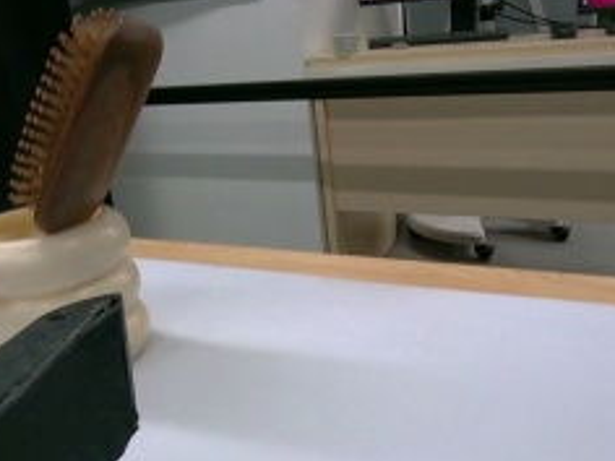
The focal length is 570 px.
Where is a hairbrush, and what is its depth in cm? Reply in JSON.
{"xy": [102, 55], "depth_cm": 27.5}
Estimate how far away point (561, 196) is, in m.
1.384
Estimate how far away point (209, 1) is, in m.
1.461
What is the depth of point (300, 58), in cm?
144.1
